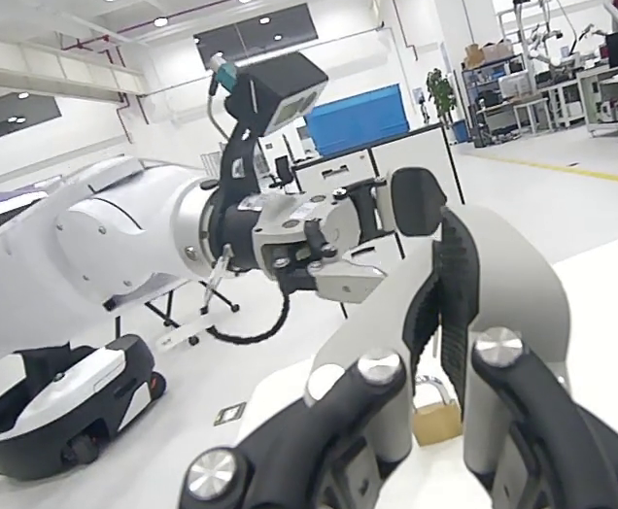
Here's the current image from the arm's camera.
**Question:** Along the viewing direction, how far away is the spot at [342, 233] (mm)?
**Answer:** About 331 mm from the camera.

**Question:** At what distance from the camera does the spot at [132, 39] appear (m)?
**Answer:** Roughly 6.986 m from the viewpoint.

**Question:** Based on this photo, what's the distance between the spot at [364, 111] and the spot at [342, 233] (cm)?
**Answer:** approx 172.1 cm

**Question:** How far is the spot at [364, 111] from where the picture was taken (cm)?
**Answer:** Estimated at 193.3 cm.

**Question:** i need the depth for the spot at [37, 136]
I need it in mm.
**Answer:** The depth is 6991 mm.

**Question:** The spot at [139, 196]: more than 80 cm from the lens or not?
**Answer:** No.

